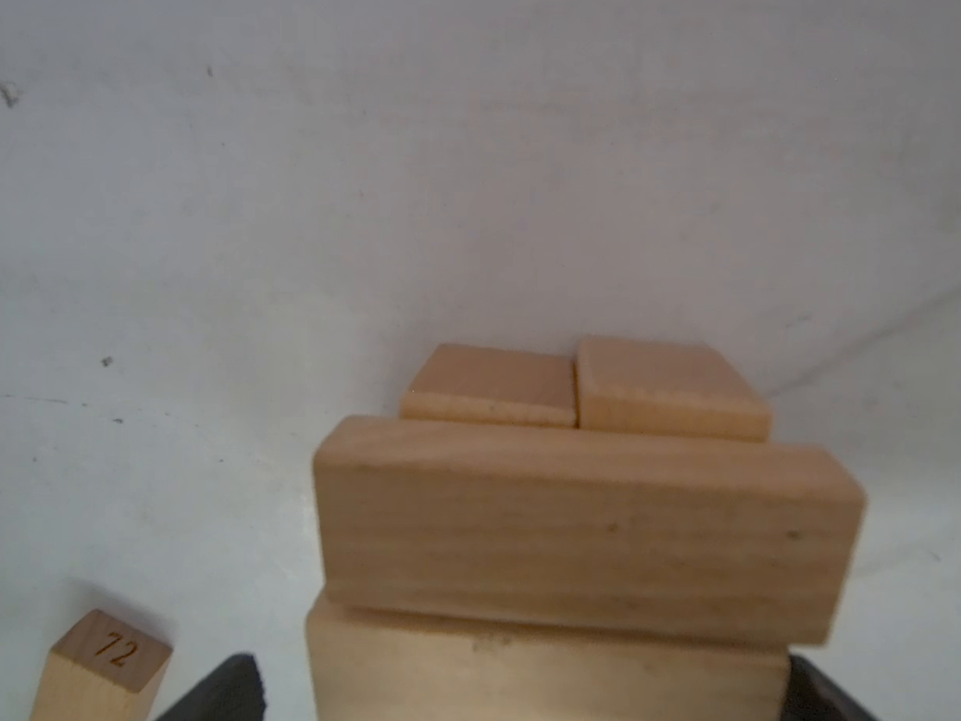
**Question:** Which horizontal direction should the plain block near 667,536 be moved so that it is in the centre of the image, not off to one side?
**Answer:** Left.

**Question:** Should the gripper move to the right or to the left in order to line up with the slanted block near 673,389?
**Answer:** Right.

**Question:** Locate the plain block near 667,536 first; is the tan block near 105,662 on its left or right side in the image?
**Answer:** Left.

**Question:** Does 2 centimetres of forward motion undershoot the tan block near 105,662, in terms of where the gripper's fingertips end up?
**Answer:** Yep.

**Question:** To get the slanted block near 673,389 to the tan block near 105,662, which way does it have to go in the frame: down or up?
**Answer:** Down.

